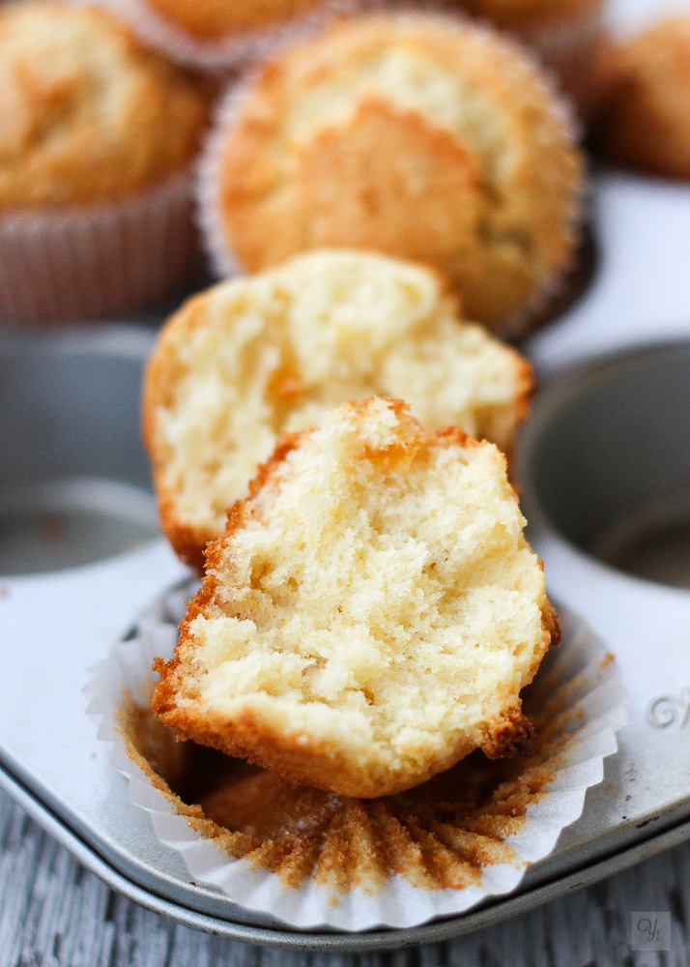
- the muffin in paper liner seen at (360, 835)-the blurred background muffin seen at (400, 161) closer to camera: The muffin in paper liner
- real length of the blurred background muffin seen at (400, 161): 79 mm
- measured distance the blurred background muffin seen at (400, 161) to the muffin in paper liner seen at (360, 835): 145 mm
